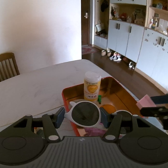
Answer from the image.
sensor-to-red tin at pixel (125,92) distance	28.6 centimetres
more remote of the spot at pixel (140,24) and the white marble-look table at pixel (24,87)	The spot at pixel (140,24)
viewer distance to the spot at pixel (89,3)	217.4 centimetres
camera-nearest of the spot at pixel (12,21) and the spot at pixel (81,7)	The spot at pixel (12,21)
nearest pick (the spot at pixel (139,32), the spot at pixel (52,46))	The spot at pixel (52,46)
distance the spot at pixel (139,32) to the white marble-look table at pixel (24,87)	201.0 centimetres
